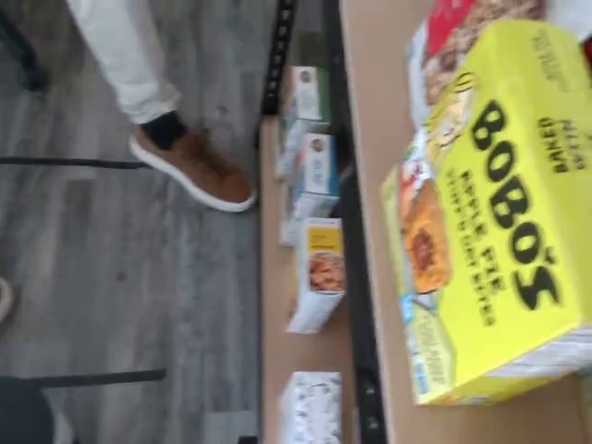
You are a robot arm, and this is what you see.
From where this photo was taken, how far away is the lime-green Apple Pie box at (499, 213) (centimetres)?
25.3 cm.
Of the two, pixel (20, 100) and the shelf board at (378, 93), which is closest to the camera?
The shelf board at (378, 93).
How far is pixel (22, 42) from me, looking through this camera (centimetres)?
123.4 cm.
How far away from the viewer does pixel (471, 24) sit (centimetres)?
36.3 cm.
Give me the direct distance from the shelf board at (378, 93) to the lime-green Apple Pie box at (499, 213). Answer in centimetres.
22.5 cm.
I need to know which of pixel (41, 214) and pixel (413, 152) is farther from the camera.
Pixel (41, 214).
Quick one: depth of pixel (225, 178) (centimetres)?
117.7 cm.
